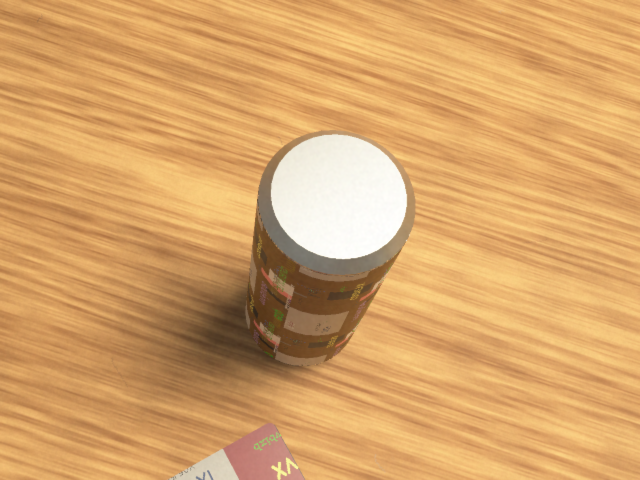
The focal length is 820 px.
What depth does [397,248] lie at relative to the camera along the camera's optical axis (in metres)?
0.266

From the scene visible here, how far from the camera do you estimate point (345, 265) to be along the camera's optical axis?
260 millimetres

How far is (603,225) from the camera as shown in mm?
428

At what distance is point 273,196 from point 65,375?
6.35 inches

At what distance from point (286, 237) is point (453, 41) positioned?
0.246 m

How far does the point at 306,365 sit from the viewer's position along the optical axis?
0.376 m

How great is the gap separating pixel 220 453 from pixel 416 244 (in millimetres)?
140

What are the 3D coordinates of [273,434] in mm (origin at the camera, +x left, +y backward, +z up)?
(21, -367, -88)

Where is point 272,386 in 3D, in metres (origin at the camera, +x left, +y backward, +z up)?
(0.022, -0.376, -0.068)

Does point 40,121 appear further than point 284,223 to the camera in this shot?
Yes

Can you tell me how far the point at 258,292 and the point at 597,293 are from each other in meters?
0.189

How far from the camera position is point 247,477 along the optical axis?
359 mm

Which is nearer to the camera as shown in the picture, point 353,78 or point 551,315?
point 551,315

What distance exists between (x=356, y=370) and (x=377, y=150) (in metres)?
0.142

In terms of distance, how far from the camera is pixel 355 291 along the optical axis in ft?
0.923

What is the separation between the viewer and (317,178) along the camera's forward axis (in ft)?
0.882

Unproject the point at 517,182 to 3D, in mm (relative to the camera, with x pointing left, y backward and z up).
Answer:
(-105, -432, 30)

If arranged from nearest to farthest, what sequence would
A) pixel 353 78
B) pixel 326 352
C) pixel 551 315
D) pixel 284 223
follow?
pixel 284 223 < pixel 326 352 < pixel 551 315 < pixel 353 78

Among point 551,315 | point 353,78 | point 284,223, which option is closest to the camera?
point 284,223

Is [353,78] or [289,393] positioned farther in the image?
[353,78]

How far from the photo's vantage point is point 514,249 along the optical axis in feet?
1.368

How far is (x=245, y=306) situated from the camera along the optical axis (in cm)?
38.9

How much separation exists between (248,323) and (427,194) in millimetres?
118
